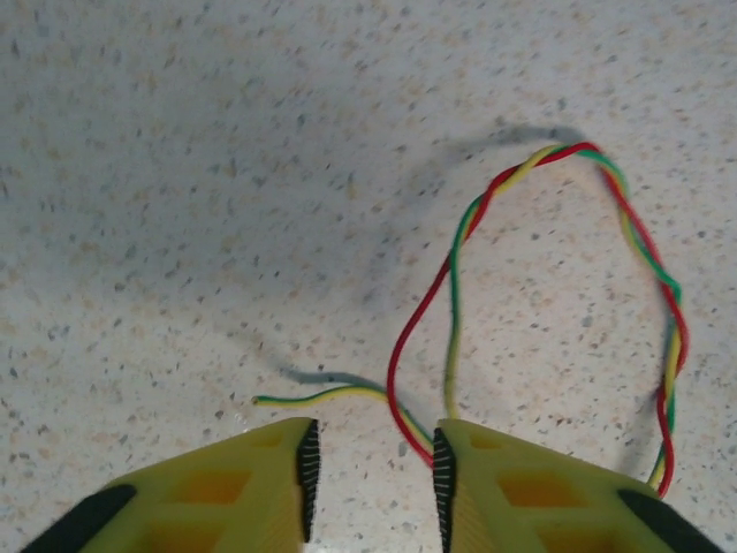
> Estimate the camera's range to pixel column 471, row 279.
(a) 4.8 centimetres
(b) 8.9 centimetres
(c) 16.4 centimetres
c
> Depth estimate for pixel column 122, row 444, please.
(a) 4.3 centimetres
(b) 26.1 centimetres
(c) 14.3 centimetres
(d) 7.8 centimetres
c
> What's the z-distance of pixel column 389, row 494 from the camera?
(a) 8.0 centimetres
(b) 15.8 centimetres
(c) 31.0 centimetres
b
